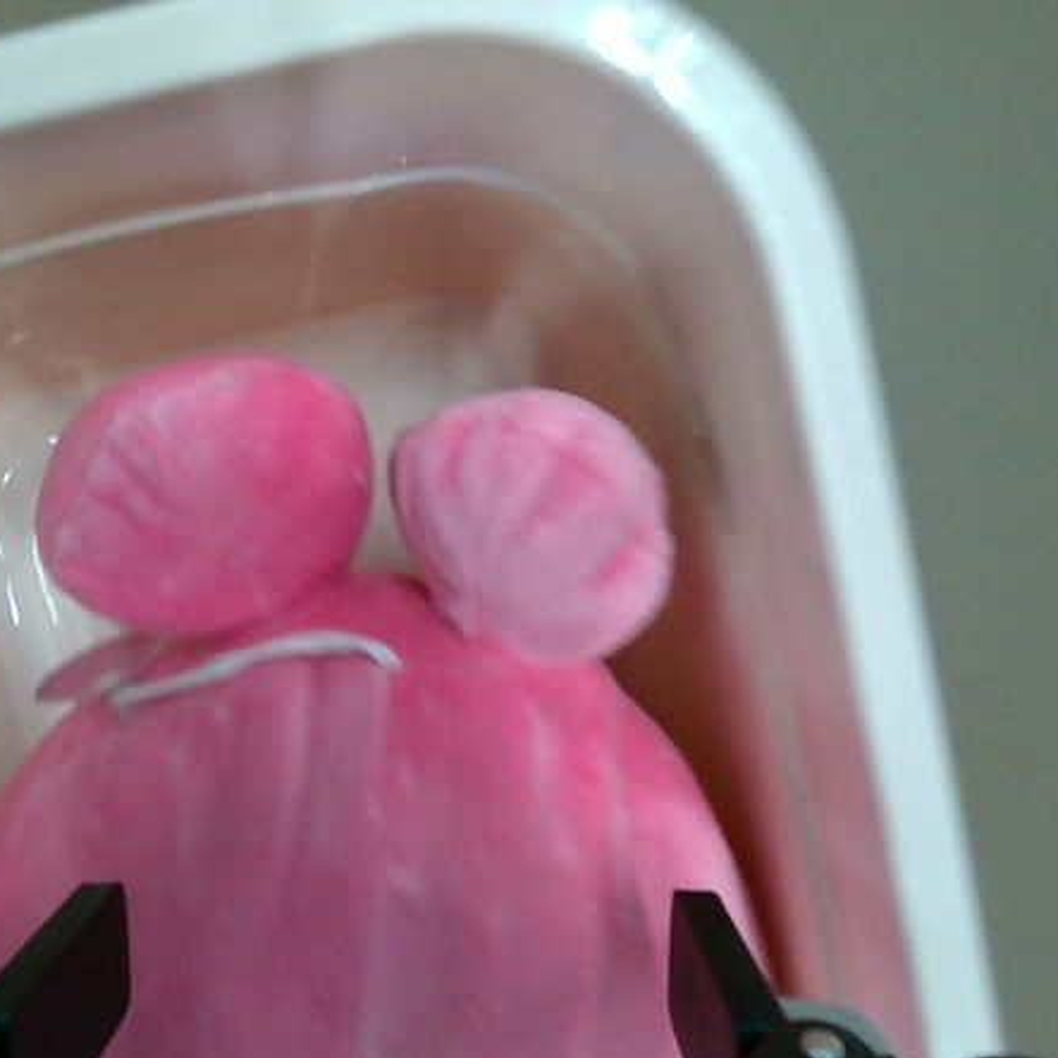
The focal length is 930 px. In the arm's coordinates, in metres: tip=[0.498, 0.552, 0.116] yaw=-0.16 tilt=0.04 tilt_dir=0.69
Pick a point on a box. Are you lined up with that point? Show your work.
Box: pixel (445, 201)
Spot straight below the gripper: (408, 913)
Offset right in the image ≈ 0.010 m
Offset up in the image ≈ 0.141 m
Image right, in the arm's axes = (cos(yaw), sin(yaw)) = (cos(-0.16), sin(-0.16)) = (0.987, -0.159)
Image up, in the arm's axes = (-sin(yaw), cos(yaw)) = (0.159, 0.987)
Move = offset right × image right + offset up × image up = 0.010 × (0.987, -0.159) + 0.141 × (0.159, 0.987) = (0.032, 0.138) m
Target = tip + move = (0.498, 0.552) + (0.032, 0.138) = (0.530, 0.690) m
Distance to move = √(0.032² + 0.138²) = 0.142 m
Lined up (within 0.02 m)? 0.142 ≥ 0.02, so no
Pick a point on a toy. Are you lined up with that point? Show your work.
Toy: pixel (385, 813)
Spot straight below the gripper: (408, 913)
Offset right in the image ≈ -0.004 m
Offset up in the image ≈ 0.016 m
Image right, in the arm's axes = (cos(yaw), sin(yaw)) = (cos(-0.16), sin(-0.16)) = (0.987, -0.159)
Image up, in the arm's axes = (-sin(yaw), cos(yaw)) = (0.159, 0.987)
Move = offset right × image right + offset up × image up = -0.004 × (0.987, -0.159) + 0.016 × (0.159, 0.987) = (-0.001, 0.016) m
Target = tip + move = (0.498, 0.552) + (-0.001, 0.016) = (0.497, 0.568) m
Distance to move = √((-0.001)² + 0.016²) = 0.016 m
Lined up (within 0.02 m)? 0.016 < 0.02, so yes
